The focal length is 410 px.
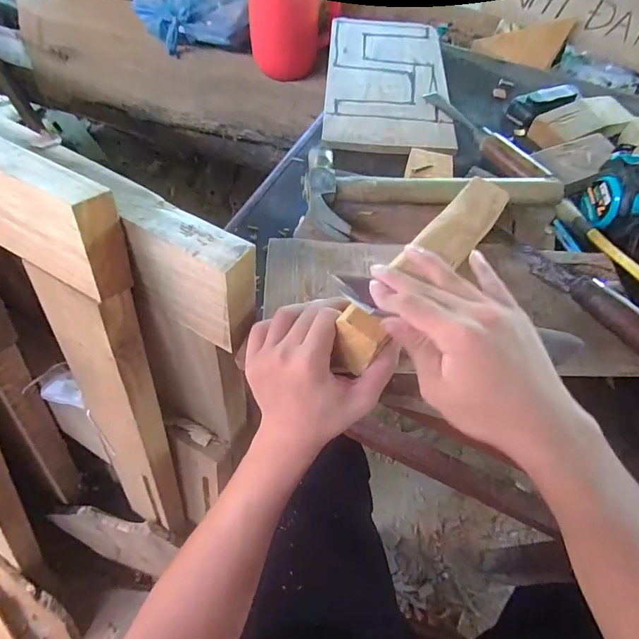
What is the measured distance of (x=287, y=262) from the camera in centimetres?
38.9

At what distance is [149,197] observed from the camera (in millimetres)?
333

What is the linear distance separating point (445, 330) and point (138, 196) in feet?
0.851

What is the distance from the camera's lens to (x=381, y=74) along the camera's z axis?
602 mm

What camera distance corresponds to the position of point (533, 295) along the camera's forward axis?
38.6 centimetres

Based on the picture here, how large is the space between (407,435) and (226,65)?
903 millimetres

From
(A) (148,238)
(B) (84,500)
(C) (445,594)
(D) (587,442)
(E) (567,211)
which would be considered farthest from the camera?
(C) (445,594)

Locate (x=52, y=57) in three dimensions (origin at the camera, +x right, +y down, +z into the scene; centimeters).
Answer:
(-70.6, -69.3, 108.3)

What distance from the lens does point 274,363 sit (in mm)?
307

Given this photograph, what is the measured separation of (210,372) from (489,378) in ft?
0.960

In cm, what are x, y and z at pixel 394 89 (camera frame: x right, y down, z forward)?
(10.8, -33.0, 58.5)

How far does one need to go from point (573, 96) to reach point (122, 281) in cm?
62.8

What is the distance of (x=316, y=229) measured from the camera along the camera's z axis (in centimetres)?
42.5

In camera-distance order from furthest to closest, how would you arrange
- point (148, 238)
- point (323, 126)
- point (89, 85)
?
point (89, 85) > point (323, 126) > point (148, 238)

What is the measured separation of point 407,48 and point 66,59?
98.3 centimetres

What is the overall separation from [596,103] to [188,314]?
1.991 feet

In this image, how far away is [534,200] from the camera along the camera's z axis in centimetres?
44.8

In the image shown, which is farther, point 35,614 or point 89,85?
point 89,85

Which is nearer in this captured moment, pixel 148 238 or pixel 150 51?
pixel 148 238

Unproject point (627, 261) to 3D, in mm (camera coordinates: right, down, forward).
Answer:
(295, -56, 388)

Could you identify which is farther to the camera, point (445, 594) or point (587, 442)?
point (445, 594)

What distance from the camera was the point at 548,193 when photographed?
44.3 cm

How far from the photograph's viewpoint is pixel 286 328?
1.049 ft
